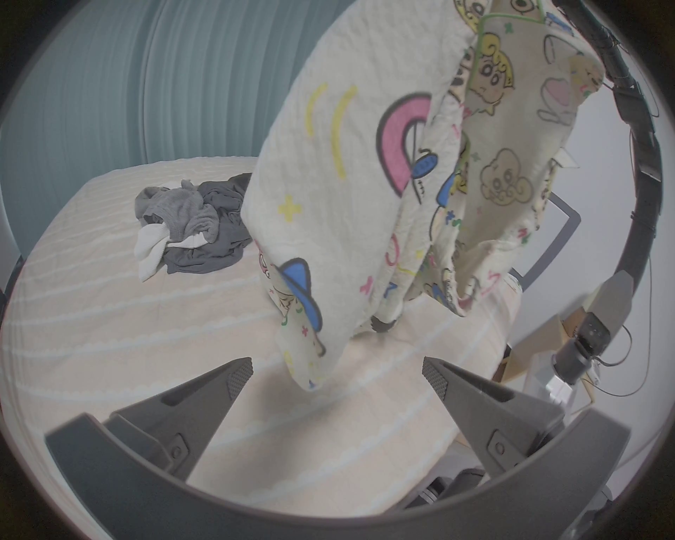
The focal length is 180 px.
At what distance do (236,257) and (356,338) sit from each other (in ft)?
0.906

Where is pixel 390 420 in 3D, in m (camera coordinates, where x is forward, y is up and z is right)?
(0.200, -0.209, 0.074)

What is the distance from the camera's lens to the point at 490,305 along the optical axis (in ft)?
1.483

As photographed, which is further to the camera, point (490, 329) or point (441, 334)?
point (490, 329)

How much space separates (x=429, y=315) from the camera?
14.25 inches

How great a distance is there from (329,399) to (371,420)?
64 mm

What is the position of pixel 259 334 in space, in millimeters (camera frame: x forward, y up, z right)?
(252, -97, -116)

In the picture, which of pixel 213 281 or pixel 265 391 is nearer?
pixel 265 391

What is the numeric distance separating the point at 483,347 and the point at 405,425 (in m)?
0.278

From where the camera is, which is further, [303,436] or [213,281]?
[213,281]

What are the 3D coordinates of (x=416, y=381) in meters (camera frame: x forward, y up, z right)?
(0.249, -0.179, 0.127)

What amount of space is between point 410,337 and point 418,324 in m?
0.041

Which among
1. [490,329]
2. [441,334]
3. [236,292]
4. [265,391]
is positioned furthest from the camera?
[490,329]

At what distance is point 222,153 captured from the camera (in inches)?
40.57

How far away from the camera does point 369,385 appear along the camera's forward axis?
0.763 feet

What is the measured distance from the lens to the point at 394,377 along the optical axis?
0.249 metres

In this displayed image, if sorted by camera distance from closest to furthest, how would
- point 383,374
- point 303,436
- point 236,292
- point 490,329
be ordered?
point 303,436
point 383,374
point 236,292
point 490,329

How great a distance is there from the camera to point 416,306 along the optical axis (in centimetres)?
37.1

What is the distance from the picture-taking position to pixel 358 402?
21.2 cm

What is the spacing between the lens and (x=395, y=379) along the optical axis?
24.8 centimetres

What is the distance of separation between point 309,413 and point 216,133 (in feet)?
5.035

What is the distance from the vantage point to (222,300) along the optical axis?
10.69 inches

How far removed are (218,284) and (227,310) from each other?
0.060m
